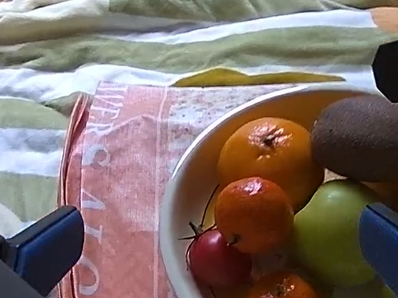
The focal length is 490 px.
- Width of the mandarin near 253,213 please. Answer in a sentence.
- Side to side, the width of the mandarin near 253,213 is about 38 millimeters.
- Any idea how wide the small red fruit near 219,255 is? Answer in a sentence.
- The real width of the small red fruit near 219,255 is roughly 34 millimeters.
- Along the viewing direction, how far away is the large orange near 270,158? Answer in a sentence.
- The distance between the lens and the large orange near 270,158 is 255 millimeters.
